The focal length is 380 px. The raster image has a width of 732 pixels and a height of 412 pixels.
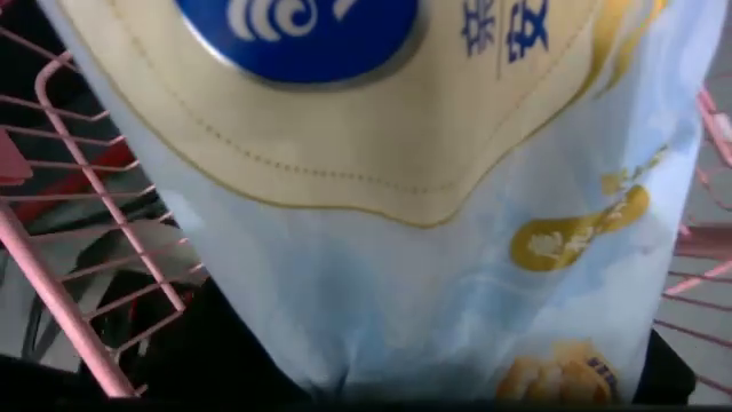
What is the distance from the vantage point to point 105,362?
161 mm

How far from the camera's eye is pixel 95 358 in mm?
159

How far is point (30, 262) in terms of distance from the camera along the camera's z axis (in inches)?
6.18
